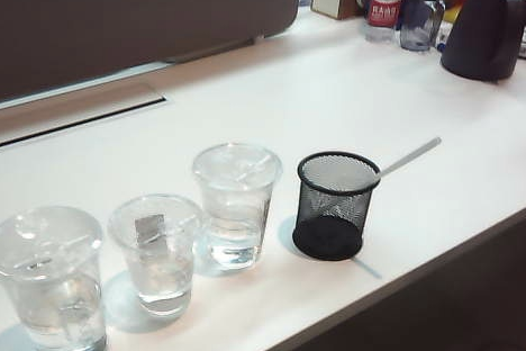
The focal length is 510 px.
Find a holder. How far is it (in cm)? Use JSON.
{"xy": [335, 200], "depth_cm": 55.8}
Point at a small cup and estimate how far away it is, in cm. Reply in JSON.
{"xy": [156, 251], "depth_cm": 47.1}
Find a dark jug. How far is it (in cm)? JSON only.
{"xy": [483, 27], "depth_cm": 94.5}
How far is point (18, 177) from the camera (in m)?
0.760
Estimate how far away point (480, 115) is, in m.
0.881
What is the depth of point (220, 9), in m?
1.051
